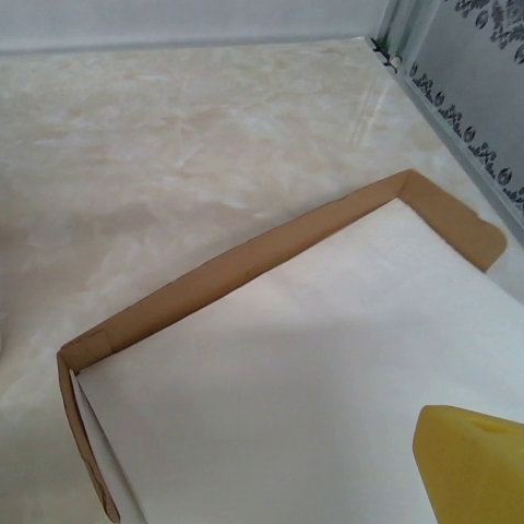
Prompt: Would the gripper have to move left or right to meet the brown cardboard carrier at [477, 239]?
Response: Confirmed: right.

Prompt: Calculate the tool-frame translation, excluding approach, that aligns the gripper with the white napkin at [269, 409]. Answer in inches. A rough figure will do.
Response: The gripper should go 1 in to the right and 2 in down.

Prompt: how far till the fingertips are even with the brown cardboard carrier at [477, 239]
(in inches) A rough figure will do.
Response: 5 in along the approach axis.

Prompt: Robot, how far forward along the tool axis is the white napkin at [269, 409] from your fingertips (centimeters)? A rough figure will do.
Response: Approximately 6 cm.

